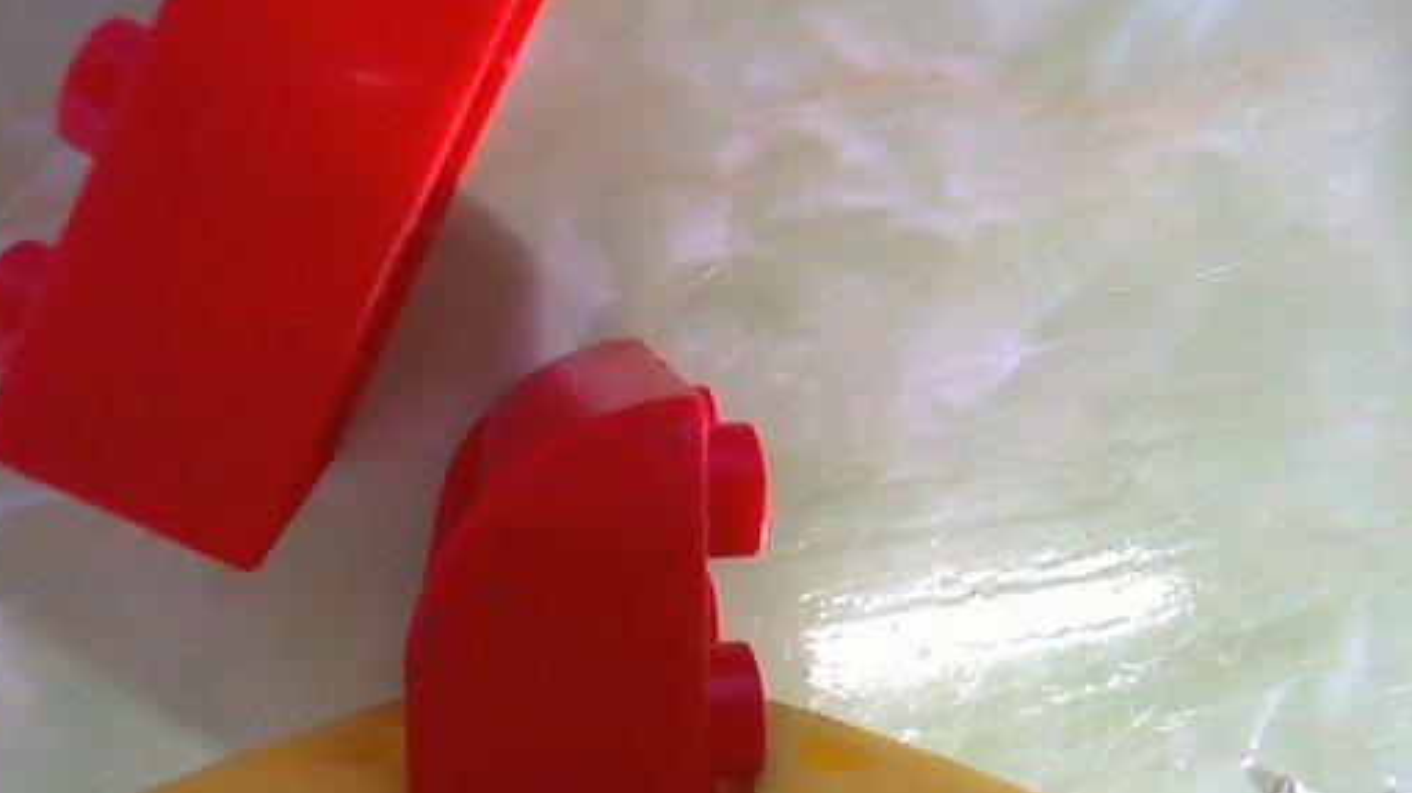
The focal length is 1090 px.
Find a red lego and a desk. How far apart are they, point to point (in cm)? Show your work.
Red lego: pixel (573, 639), depth: about 7.1 cm
Desk: pixel (1076, 239), depth: about 10.2 cm
Gap across the image: about 5.6 cm
Depth gap = 10.2 - 7.1 = 3.1 cm
Straight-line distance = sqrt(gap across the image^2 + depth gap^2) = sqrt(5.6^2 + 3.1^2) = 6.4 cm
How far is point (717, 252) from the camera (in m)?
0.100
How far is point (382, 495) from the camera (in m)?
0.100
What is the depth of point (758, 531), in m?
0.077
